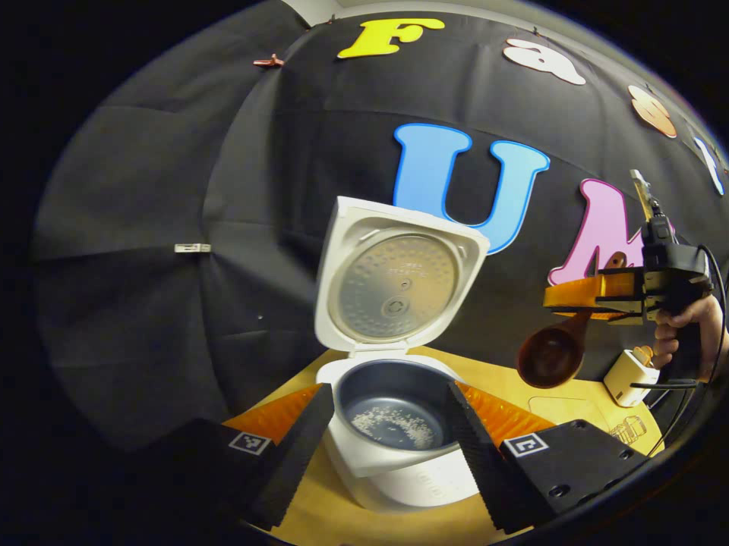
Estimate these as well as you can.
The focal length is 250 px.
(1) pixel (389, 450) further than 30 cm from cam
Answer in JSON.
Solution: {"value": false}
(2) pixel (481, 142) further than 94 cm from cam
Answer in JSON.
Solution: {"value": false}
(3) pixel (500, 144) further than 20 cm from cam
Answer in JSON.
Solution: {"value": true}
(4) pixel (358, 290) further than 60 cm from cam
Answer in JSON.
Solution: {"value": false}
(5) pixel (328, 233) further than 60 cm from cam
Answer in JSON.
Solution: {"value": false}
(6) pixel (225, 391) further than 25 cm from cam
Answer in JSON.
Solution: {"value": true}
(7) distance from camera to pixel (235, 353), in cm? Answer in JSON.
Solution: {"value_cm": 65.3}
